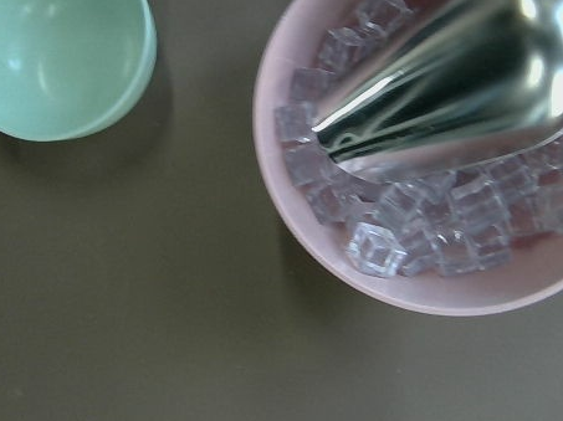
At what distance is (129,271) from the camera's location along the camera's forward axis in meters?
0.408

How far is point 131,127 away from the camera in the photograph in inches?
16.25

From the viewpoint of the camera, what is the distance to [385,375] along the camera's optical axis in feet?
1.242

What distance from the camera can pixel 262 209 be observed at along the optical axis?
1.298 feet

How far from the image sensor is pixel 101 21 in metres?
0.408

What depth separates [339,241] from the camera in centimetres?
32.3

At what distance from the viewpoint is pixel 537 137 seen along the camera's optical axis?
281 millimetres

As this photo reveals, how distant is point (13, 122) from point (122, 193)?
83 millimetres

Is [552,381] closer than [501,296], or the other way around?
[501,296]

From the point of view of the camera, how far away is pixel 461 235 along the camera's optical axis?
1.057ft

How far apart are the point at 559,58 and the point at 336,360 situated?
0.230m

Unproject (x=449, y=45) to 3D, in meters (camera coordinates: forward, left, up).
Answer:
(0.277, -0.083, 0.082)

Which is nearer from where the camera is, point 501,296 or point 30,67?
point 501,296

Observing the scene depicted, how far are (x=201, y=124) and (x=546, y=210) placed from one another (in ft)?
0.756

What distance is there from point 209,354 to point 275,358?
0.045 meters

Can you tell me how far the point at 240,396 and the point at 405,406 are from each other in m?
0.109

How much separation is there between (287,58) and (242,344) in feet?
0.634

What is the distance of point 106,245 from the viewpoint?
41.2 centimetres

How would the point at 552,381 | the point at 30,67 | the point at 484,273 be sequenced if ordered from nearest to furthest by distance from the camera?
the point at 484,273 < the point at 552,381 < the point at 30,67

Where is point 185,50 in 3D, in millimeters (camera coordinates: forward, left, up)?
(409, 69, 115)

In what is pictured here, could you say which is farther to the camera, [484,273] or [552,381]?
[552,381]

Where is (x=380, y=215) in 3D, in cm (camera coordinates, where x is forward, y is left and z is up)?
(32.3, -5.6, -0.3)

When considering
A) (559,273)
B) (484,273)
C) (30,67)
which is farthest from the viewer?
(30,67)
